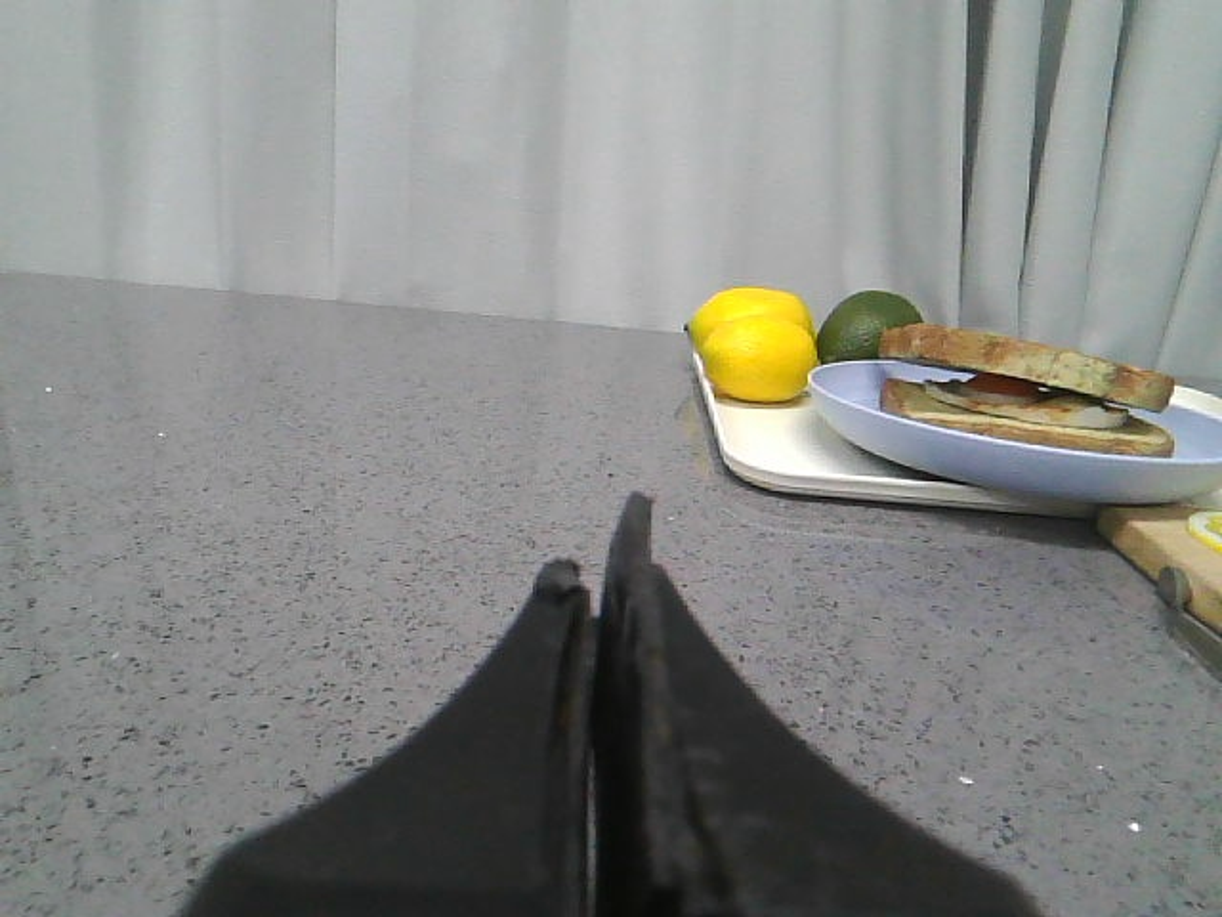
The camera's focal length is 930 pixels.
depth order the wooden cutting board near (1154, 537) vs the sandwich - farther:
the sandwich
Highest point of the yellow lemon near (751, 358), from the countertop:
0.050 m
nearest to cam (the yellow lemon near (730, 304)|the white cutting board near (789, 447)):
the white cutting board
